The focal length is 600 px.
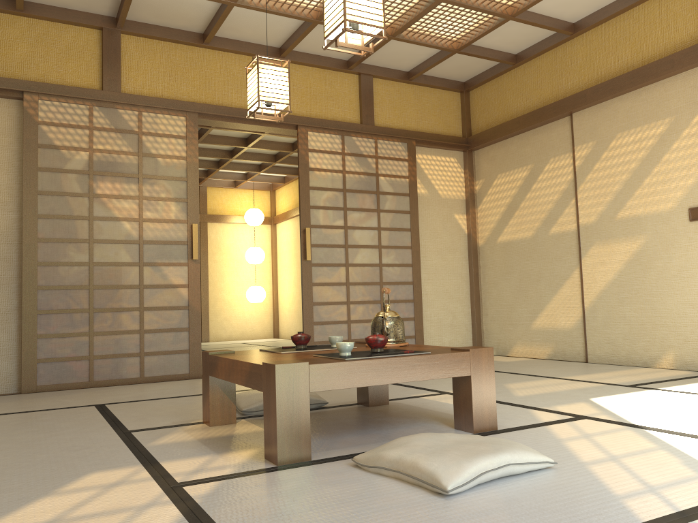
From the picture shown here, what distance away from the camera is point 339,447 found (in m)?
2.34

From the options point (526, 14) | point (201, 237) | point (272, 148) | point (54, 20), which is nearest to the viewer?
point (54, 20)

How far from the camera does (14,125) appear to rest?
4.62 m

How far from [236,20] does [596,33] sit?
10.1 ft

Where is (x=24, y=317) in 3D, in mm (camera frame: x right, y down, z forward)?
(-2390, 409, 4448)

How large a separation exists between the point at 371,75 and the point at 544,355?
3.25 meters

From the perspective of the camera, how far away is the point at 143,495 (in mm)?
1812

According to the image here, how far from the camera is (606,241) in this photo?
513cm

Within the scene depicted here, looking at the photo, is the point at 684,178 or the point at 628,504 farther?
the point at 684,178

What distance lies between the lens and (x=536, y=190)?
19.3ft

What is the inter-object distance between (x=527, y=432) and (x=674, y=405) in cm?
101

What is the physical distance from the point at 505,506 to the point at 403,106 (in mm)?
5283

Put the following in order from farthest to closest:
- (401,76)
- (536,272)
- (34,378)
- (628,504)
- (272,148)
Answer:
1. (272,148)
2. (401,76)
3. (536,272)
4. (34,378)
5. (628,504)

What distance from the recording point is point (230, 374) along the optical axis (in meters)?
2.58

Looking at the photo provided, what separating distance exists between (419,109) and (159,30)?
2.73 metres

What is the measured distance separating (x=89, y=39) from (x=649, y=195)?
184 inches

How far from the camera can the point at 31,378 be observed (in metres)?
4.44

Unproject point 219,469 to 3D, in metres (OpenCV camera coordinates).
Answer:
(-0.44, 0.72, 2.08)

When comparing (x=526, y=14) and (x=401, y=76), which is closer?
(x=526, y=14)

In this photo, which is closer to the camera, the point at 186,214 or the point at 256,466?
the point at 256,466

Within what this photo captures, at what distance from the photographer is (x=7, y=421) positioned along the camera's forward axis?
3.22 metres

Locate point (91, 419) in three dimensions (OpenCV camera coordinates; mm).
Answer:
(-1357, 832, 3189)

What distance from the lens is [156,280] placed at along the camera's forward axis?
493cm
